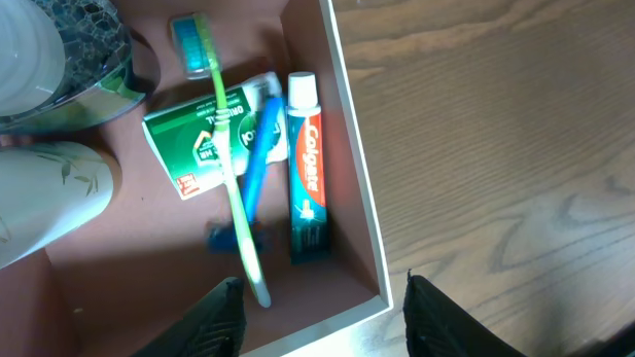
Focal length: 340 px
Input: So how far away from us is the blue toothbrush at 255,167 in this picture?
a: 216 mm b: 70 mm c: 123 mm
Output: a
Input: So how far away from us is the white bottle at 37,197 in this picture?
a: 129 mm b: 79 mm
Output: a
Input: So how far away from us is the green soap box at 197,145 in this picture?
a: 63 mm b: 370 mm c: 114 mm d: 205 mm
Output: d
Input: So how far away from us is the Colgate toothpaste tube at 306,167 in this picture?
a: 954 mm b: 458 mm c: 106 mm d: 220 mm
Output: d
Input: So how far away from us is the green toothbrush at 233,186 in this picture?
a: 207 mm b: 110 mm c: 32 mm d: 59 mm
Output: a
